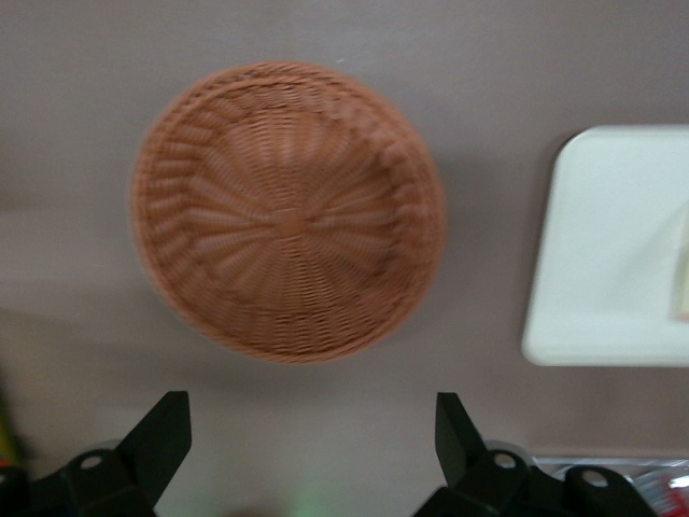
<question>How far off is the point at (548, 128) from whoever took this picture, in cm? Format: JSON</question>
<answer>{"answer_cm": 40}</answer>
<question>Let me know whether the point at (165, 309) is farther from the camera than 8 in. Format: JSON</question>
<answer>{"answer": true}</answer>
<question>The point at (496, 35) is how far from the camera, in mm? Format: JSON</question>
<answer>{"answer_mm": 371}</answer>
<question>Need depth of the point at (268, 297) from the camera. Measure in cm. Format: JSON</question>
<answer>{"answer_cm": 46}</answer>
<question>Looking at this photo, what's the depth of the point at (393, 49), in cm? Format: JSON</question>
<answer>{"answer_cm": 38}</answer>
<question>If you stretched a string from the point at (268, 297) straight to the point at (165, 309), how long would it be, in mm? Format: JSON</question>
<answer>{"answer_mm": 131}</answer>
